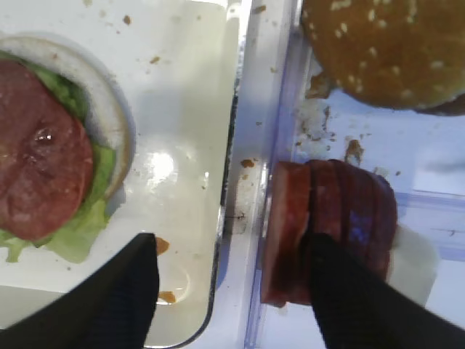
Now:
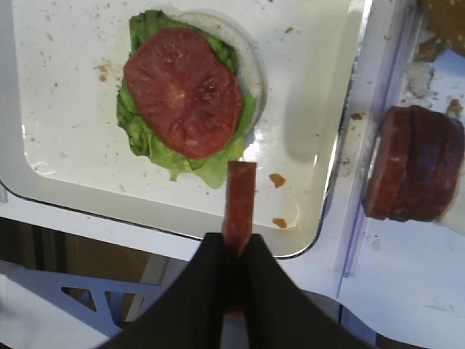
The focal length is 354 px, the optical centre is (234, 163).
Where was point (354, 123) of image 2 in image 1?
[245, 172]
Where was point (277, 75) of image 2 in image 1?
[145, 116]
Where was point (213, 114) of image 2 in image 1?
[51, 176]
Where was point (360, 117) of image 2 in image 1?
[251, 164]
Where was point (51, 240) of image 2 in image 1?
out of view
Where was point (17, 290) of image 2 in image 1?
out of view
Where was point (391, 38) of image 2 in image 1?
[279, 70]
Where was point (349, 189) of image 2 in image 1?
[247, 248]
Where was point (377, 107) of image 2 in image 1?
[269, 152]
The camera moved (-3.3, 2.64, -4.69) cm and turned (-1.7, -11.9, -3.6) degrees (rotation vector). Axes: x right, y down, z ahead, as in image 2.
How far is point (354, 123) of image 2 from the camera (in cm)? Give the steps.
In image 1: (245, 172)
Lens distortion: small
With the camera's turn undone = (245, 172) rotated by (1.7, 11.9, 3.6) degrees = (320, 165)
Parallax in y = 165 - 123 = 42 px
Pixels from centre = 165 - 163 = 2 px
Depth = (focal length * move down - pixels from centre * move ahead) / parallax = (354 * 2.64 - 2 * (-4.69)) / 42 = (934.56 - (-9.38)) / 42 = 943.94 / 42 = 22.5 cm
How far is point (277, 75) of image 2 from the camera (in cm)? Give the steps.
In image 1: (145, 116)
Lens distortion: small
With the camera's turn undone = (145, 116) rotated by (1.7, 11.9, 3.6) degrees = (223, 104)
Parallax in x = 223 - 277 = -54 px
Pixels from centre = 223 - 234 = -11 px
Depth = (focal length * move right - pixels from centre * move ahead) / parallax = (354 * (-3.3) - (-11) * (-4.69)) / (-54) = (-1168.2 - 51.59) / (-54) = -1219.79 / (-54) = 22.6 cm
